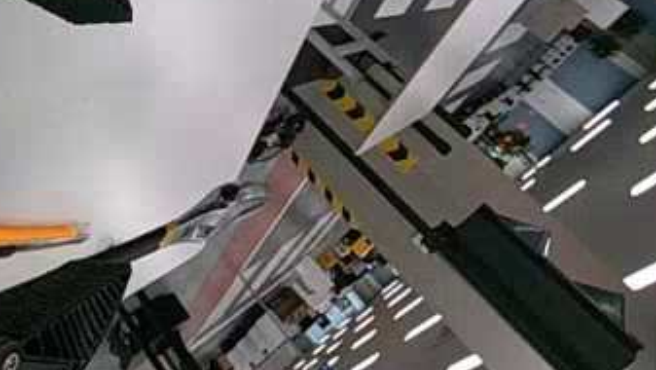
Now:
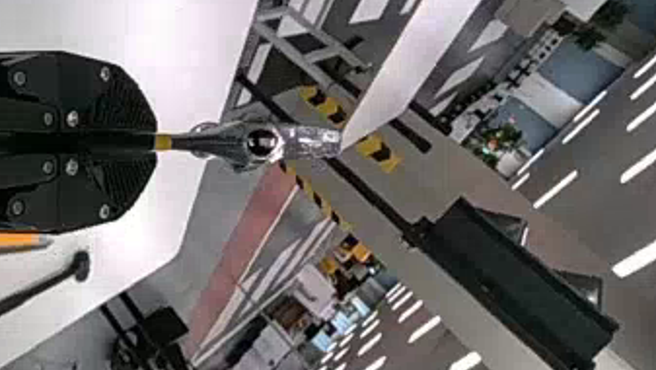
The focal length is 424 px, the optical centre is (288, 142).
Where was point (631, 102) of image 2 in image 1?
[646, 113]
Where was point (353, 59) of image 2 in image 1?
[382, 55]
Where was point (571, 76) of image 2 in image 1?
[583, 84]
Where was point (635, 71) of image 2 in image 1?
[651, 82]
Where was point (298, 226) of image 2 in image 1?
[301, 220]
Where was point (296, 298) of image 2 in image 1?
[294, 290]
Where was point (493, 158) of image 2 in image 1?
[501, 162]
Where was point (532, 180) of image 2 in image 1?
[538, 186]
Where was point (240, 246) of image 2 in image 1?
[244, 236]
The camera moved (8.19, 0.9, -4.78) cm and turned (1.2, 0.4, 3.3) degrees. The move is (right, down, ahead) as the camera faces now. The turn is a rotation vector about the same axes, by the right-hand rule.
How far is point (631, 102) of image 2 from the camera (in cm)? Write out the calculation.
Match in image 1: (646, 113)
Lens distortion: small
Without the rotation = (646, 113) rotated by (-1.2, -0.4, -3.3) degrees = (638, 102)
Disparity in x = 638 − 631 = 7 px, too small to triangulate
Depth ≈ 839.2 cm
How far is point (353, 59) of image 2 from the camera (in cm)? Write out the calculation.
Match in image 1: (382, 55)
Lens distortion: small
Without the rotation = (382, 55) rotated by (-1.2, -0.4, -3.3) degrees = (374, 59)
Disparity in x = 374 − 353 = 21 px
Pixels from centre = 374 − 288 = 86 px
Depth = (focal length × move right − pixels from centre × move ahead) ÷ disparity = (424 × 8.19 − 86 × (-4.78)) ÷ 21 = (3472.56 − (-411.08)) ÷ 21 = 3883.64 ÷ 21 = 184.9 cm
